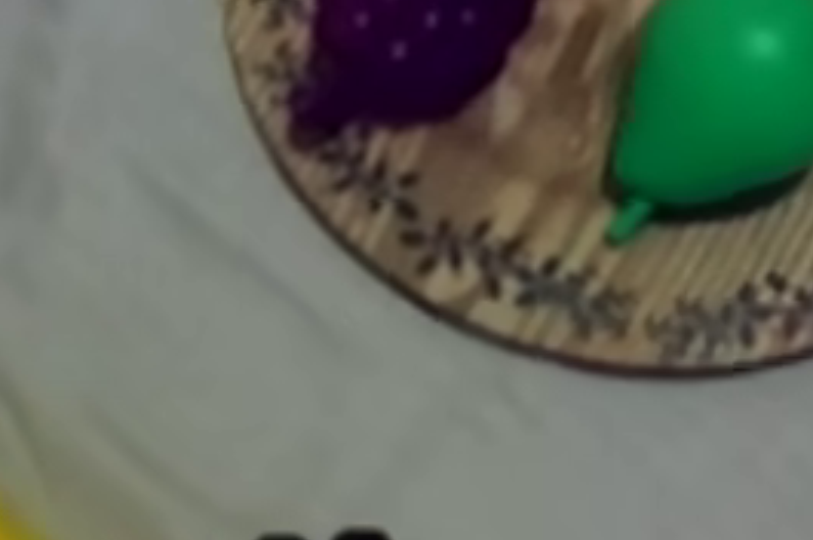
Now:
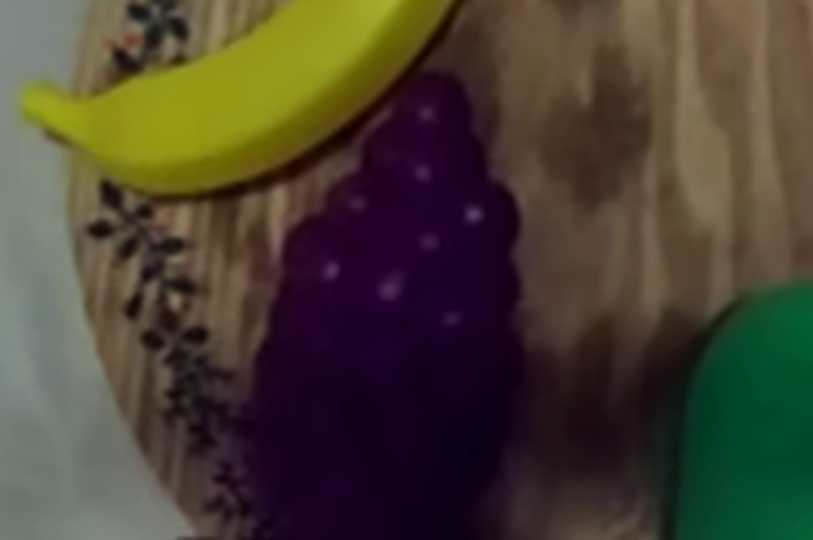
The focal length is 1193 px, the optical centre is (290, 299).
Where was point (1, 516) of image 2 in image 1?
[87, 74]
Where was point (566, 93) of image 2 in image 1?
out of view
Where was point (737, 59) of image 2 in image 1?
out of view
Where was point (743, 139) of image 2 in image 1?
out of view
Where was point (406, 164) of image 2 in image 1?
out of view
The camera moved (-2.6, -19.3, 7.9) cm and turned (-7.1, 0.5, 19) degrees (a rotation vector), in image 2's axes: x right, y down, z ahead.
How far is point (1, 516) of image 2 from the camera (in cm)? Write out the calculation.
Same point in image 1: (87, 74)
Lens distortion: too large to triangulate
Estimated depth ≈ 39.2 cm
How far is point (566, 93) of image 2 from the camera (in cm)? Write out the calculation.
Same point in image 1: out of view, so can't triangulate
Estimated depth ≈ 31.9 cm
